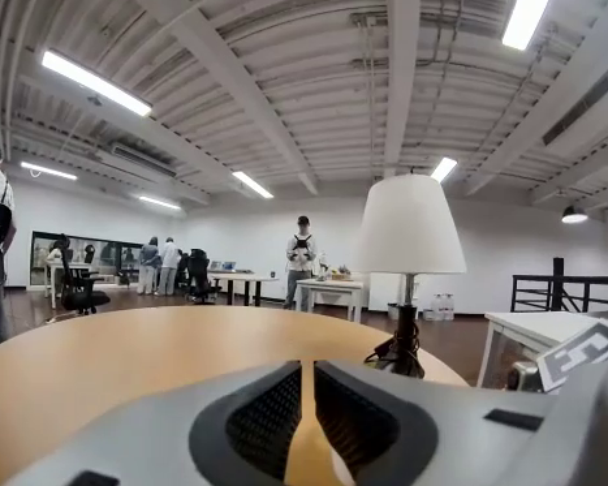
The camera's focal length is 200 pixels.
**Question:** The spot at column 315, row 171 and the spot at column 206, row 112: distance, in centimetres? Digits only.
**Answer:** 225.3

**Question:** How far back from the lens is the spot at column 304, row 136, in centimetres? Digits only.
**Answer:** 276.3

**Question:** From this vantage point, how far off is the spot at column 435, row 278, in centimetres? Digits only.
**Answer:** 334.6

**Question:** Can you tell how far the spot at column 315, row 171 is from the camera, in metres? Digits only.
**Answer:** 3.860

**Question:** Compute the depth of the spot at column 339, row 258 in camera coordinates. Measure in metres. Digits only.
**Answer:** 4.013

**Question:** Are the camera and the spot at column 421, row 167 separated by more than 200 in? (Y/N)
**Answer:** N.

